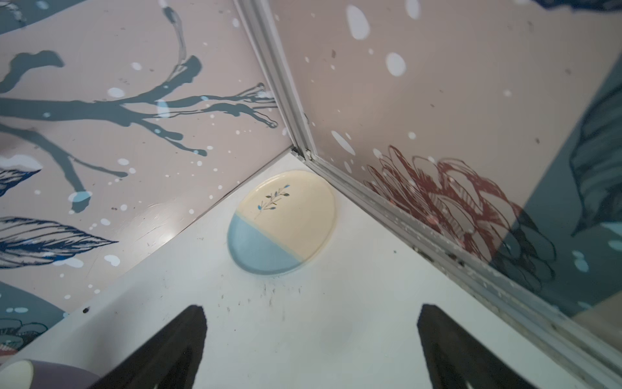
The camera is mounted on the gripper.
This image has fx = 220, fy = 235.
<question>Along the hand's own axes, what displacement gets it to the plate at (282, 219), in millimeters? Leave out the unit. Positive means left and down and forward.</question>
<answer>[54, 127, 267]</answer>
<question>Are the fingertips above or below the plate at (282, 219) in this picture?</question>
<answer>Below.</answer>
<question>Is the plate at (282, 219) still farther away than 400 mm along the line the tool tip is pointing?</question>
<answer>No.</answer>
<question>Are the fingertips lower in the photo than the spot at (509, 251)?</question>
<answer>Yes.</answer>
